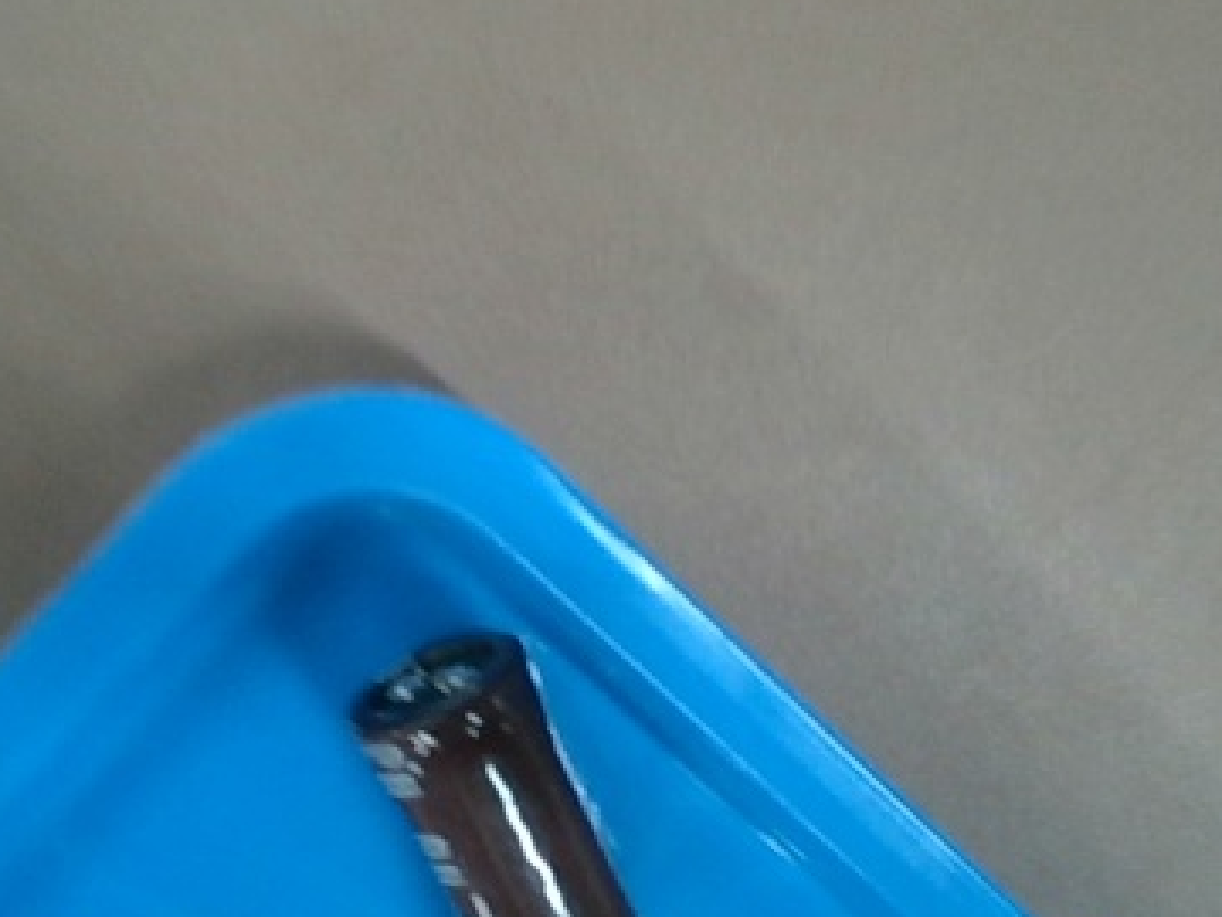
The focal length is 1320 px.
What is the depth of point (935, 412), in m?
0.220
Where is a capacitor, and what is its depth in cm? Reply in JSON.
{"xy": [507, 837], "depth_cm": 20.1}
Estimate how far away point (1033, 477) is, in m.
0.225
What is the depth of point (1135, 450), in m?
0.226
